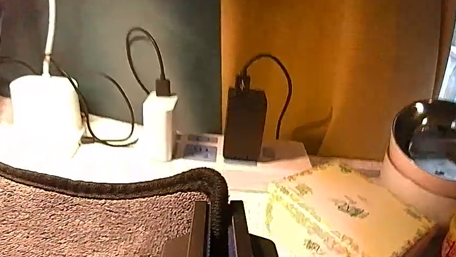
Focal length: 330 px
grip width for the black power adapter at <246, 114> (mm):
38
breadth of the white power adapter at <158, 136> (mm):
31
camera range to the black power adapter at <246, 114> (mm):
317
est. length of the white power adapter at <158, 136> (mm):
65
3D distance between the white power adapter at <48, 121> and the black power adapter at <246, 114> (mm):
232
